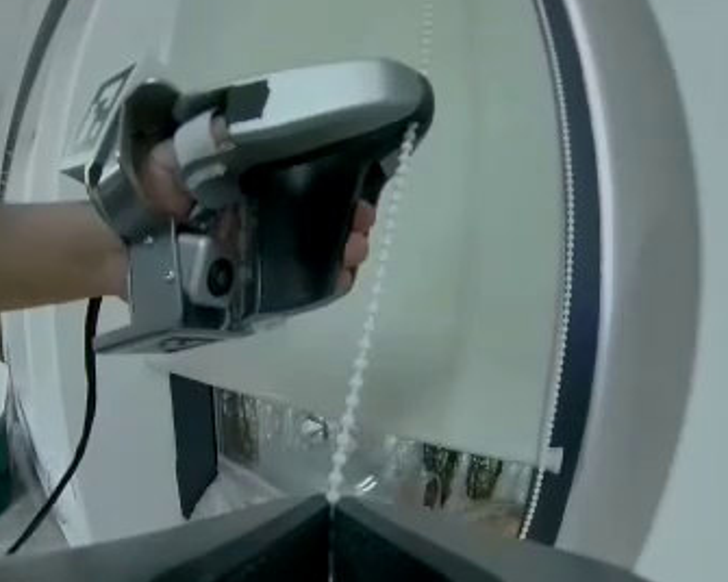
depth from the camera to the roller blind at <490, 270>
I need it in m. about 0.297m
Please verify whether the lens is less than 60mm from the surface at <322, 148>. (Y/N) N
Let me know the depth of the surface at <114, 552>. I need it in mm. about 47mm
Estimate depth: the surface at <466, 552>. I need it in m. about 0.064m
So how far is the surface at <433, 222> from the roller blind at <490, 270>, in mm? about 73mm
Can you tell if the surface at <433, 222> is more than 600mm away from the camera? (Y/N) N
